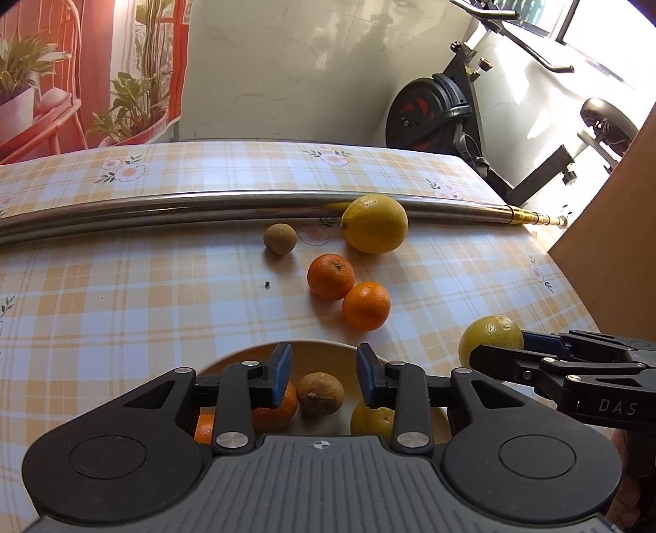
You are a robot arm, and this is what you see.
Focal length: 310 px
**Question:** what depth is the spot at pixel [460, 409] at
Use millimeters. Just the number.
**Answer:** 77

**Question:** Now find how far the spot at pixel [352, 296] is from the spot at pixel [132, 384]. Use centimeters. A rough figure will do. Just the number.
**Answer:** 17

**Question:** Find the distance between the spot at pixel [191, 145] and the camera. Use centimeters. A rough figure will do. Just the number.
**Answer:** 35

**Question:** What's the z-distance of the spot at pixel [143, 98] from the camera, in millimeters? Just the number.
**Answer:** 705

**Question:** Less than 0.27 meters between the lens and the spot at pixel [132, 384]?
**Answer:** yes

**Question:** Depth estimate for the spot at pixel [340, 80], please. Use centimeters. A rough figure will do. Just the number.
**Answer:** 121

